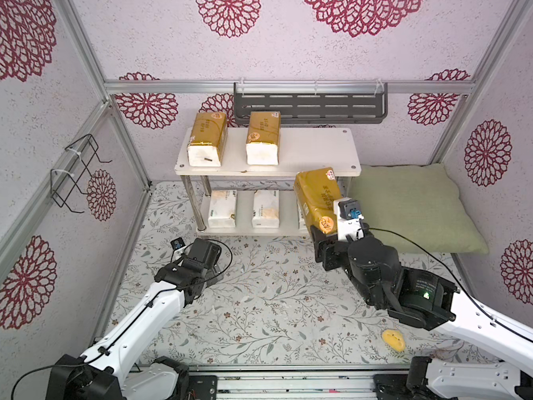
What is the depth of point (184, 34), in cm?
84.4
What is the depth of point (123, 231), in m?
1.126
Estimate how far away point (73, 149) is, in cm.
80.0
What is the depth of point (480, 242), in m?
0.939
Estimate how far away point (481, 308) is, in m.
0.434
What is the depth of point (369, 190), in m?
1.080
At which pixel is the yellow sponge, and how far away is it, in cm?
(396, 340), 81.7 cm
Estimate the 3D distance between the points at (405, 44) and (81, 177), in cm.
100.9
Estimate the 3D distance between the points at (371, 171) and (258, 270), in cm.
56.5
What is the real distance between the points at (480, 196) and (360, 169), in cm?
48.8
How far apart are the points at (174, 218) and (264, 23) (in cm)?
72.0
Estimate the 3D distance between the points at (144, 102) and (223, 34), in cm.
36.5
